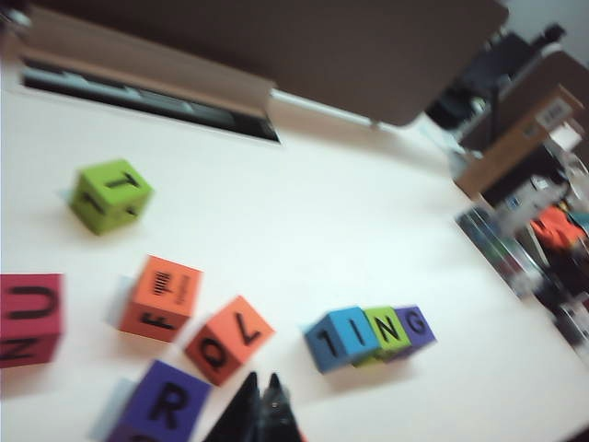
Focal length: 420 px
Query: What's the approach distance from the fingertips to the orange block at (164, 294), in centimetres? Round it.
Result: 22 centimetres.
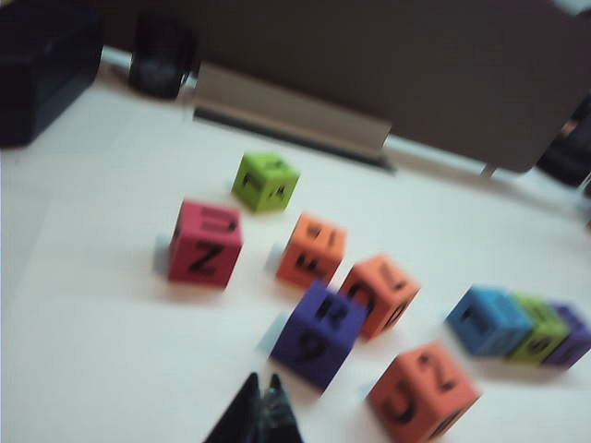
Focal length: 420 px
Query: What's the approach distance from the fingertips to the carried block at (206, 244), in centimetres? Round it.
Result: 22 centimetres.
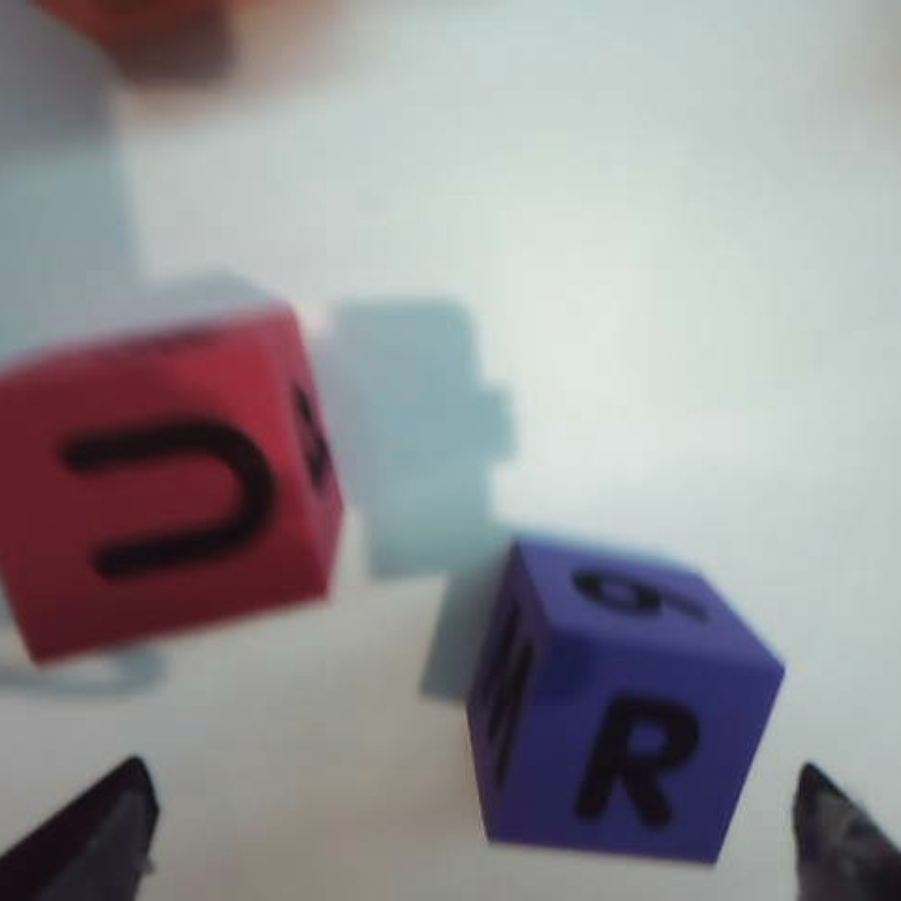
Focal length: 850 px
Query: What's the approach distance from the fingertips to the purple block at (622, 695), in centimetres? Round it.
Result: 6 centimetres.
